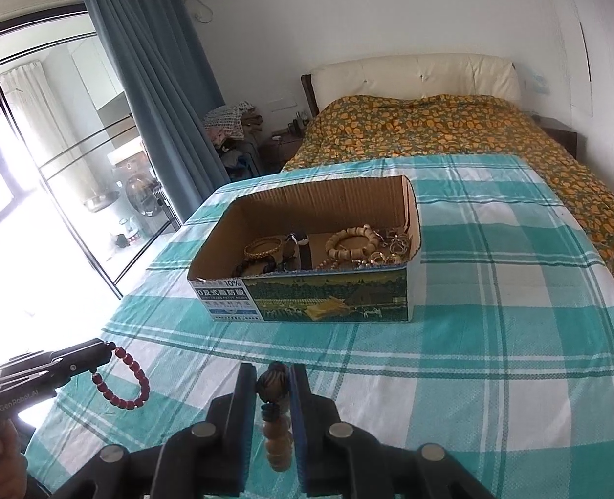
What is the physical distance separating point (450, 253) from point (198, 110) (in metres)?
2.476

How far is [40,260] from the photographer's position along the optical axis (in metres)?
2.080

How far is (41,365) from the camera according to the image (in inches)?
6.06

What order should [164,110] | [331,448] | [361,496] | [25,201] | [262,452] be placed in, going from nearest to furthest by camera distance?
1. [361,496]
2. [331,448]
3. [262,452]
4. [164,110]
5. [25,201]

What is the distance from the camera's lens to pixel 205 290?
368mm

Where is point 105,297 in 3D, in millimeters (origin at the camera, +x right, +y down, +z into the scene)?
(-1394, 296, 1732)

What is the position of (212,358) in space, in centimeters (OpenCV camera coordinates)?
(-11.9, 13.7, 35.0)

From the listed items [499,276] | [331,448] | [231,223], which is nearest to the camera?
[331,448]

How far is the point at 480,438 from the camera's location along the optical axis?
0.195 metres

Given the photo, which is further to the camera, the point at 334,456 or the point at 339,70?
the point at 339,70

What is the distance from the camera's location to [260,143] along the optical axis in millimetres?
2531

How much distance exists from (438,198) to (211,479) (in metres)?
0.563

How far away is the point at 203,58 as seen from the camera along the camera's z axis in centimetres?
221.2

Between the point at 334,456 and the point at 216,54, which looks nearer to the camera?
the point at 334,456

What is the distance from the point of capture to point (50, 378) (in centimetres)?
13.1

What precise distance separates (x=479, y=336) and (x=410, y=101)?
206.8cm

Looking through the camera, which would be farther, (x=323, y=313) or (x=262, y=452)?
(x=323, y=313)

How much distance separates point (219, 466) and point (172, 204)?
6.634 ft

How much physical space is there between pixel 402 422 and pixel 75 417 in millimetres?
450

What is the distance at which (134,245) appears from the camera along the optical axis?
2.664 m

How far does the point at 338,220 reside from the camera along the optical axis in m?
0.493

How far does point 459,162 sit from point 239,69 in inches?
92.48

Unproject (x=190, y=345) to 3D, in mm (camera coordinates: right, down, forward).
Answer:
(-160, 131, 378)
